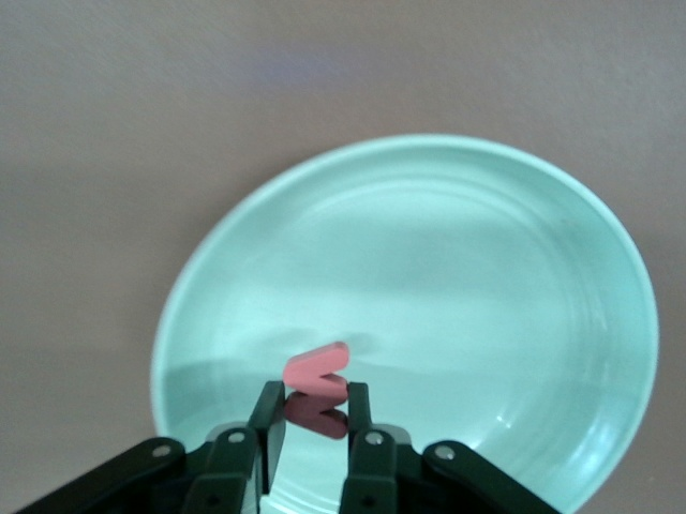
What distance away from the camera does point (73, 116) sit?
148mm

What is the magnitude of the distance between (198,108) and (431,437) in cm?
17.4

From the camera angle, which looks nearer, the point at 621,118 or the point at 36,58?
the point at 36,58

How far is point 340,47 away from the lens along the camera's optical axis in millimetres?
150

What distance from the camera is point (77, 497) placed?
0.094m

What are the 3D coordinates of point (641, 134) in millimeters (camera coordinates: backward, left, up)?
(-168, -121, 51)

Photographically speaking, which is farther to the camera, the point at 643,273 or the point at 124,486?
the point at 643,273

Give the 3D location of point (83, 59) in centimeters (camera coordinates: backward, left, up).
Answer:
(-14.3, 9.2, 7.0)

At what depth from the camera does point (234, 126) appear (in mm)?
154

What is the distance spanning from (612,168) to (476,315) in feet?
0.273

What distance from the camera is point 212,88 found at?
0.149 metres

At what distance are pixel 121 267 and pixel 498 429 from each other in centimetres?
18.3

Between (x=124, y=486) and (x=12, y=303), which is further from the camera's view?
(x=12, y=303)

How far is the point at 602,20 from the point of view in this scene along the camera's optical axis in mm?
155

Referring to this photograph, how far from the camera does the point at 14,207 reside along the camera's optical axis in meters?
0.154

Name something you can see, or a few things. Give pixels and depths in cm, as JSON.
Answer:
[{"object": "green plate", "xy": [450, 278], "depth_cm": 17.4}]

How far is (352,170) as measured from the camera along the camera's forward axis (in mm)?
146

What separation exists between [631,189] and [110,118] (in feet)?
0.686
